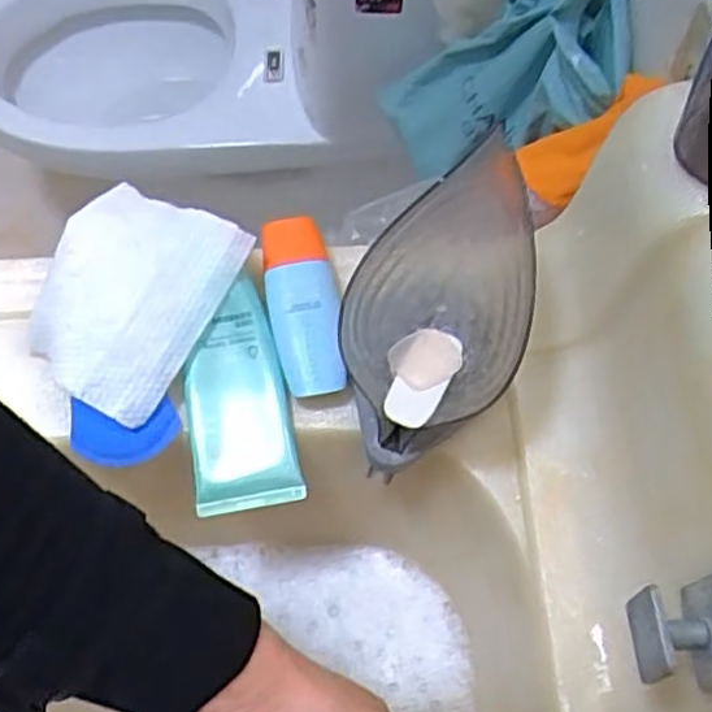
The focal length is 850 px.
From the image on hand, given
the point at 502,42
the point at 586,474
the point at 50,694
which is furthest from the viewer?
the point at 502,42

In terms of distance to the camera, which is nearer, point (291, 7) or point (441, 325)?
point (441, 325)

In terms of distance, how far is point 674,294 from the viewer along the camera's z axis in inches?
15.53

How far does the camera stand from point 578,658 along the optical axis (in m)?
0.42

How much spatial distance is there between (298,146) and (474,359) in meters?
0.72

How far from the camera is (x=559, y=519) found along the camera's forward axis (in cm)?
44.7

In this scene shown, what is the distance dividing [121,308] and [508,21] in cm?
43.0

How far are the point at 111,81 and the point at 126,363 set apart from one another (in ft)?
3.40

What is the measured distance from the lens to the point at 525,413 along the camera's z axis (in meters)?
0.47

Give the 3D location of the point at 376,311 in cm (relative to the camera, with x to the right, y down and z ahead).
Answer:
(1.1, -2.4, 44.7)

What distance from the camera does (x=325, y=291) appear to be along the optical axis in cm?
48.9

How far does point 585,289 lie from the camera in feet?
1.52

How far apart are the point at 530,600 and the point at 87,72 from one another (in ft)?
3.88

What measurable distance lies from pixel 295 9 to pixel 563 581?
0.98 meters

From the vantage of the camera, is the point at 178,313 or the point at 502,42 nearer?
the point at 178,313

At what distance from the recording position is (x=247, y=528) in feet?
1.90

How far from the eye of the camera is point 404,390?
0.44m

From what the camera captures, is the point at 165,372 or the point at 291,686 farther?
the point at 165,372

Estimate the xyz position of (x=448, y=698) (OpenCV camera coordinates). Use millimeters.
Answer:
(59, 217, 543)

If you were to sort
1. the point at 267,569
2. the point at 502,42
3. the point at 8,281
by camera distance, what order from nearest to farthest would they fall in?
the point at 8,281 < the point at 267,569 < the point at 502,42

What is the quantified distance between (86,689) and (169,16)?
45.79 inches

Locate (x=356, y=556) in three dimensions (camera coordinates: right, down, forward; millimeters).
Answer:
(0, 136, 577)

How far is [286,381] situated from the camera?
48.1 cm
